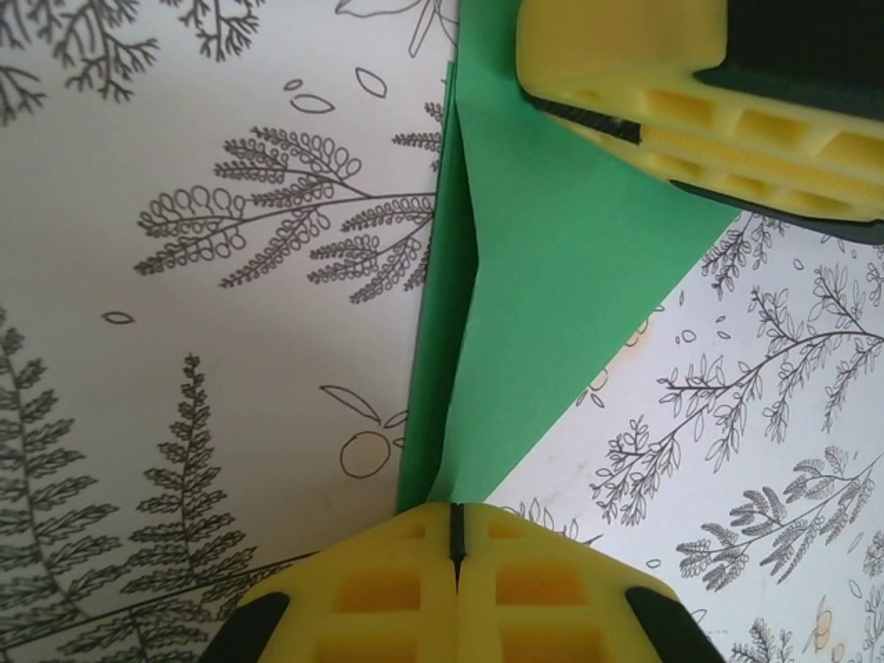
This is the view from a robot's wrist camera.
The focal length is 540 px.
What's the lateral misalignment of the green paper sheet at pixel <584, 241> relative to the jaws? 25 mm right
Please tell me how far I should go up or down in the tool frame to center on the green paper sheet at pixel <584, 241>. 42 mm up
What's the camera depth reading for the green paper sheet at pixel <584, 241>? 105 mm
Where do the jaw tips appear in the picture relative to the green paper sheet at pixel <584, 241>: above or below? below
